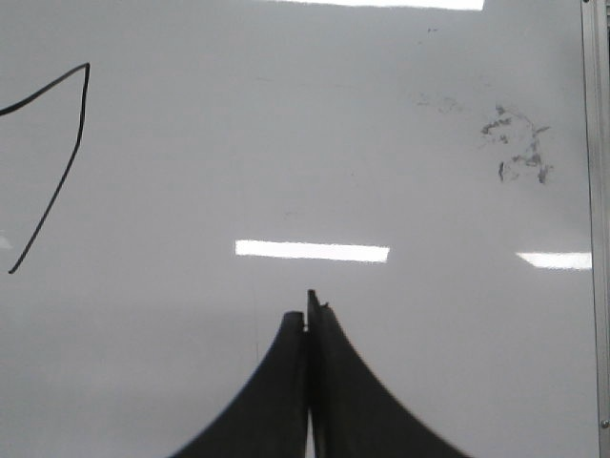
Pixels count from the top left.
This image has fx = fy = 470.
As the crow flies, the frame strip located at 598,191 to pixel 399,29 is 190 millimetres.
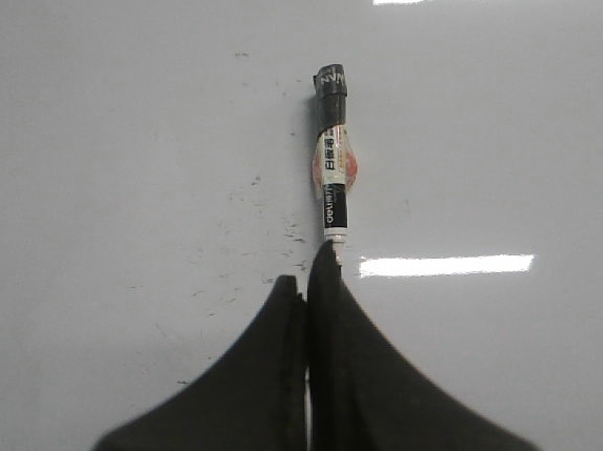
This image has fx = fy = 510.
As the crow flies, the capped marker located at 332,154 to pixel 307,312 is 207 millimetres.
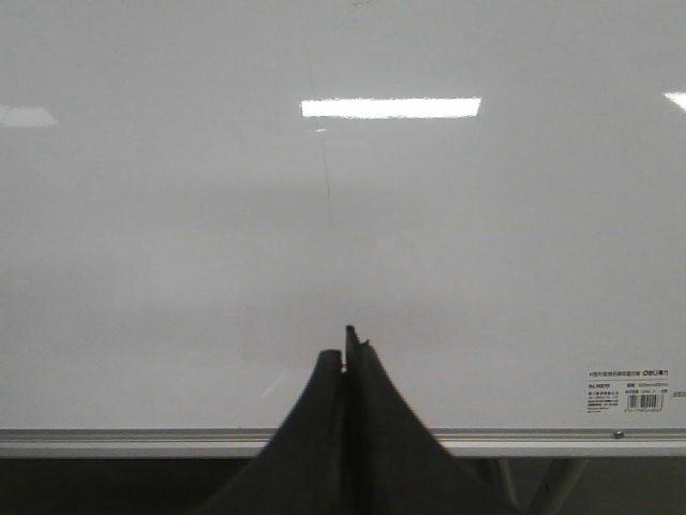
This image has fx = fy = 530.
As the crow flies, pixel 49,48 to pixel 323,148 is 157 millimetres.
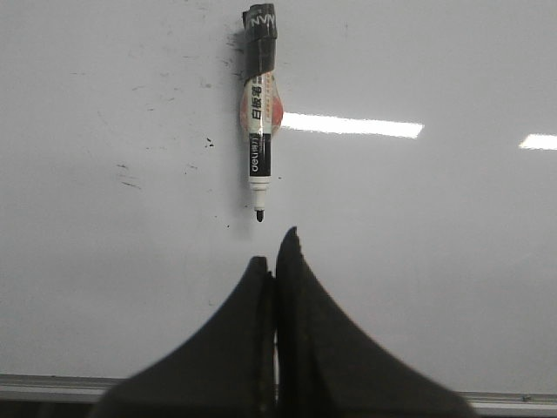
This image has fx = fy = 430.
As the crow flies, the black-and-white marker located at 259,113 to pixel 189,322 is 156 millimetres.
